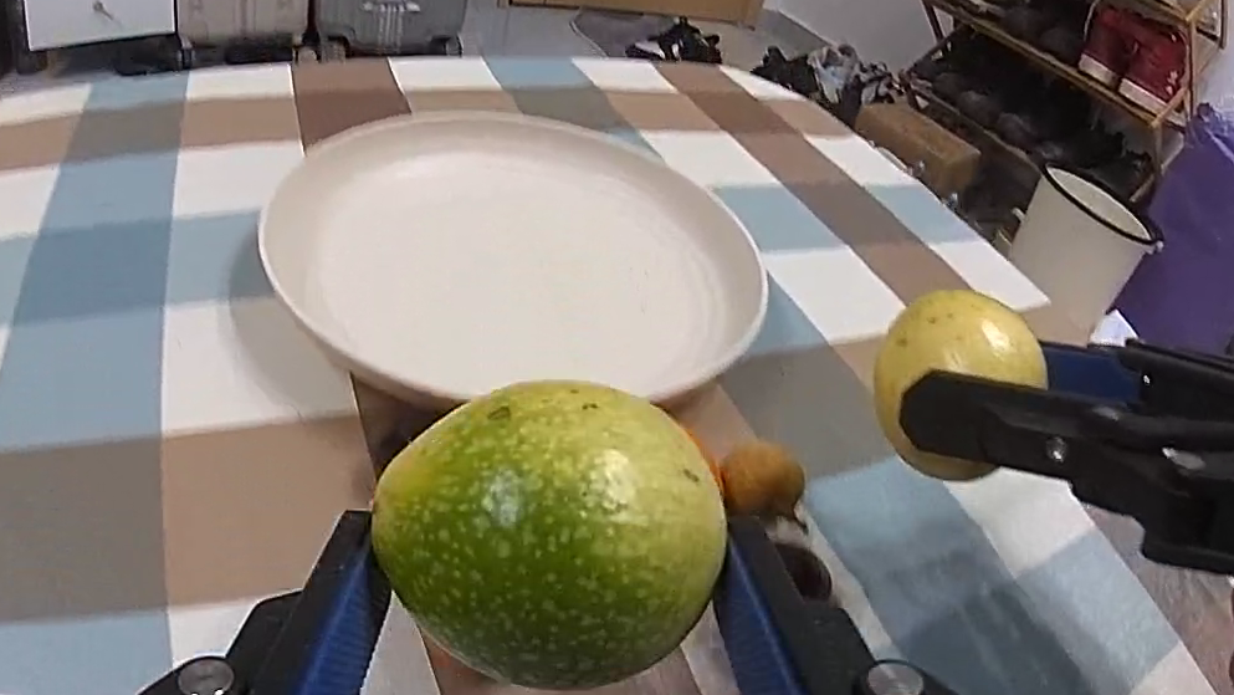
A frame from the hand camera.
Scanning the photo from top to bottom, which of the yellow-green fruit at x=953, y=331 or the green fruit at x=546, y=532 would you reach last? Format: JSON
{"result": "the green fruit"}
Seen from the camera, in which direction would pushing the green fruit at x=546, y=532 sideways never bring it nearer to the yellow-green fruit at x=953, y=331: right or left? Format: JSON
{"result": "left"}
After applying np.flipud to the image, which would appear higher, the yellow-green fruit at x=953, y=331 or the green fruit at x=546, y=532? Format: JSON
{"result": "the green fruit"}
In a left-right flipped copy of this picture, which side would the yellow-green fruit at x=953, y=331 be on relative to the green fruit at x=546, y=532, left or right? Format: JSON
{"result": "left"}
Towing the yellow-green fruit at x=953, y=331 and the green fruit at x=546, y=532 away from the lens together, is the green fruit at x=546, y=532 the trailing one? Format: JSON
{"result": "yes"}
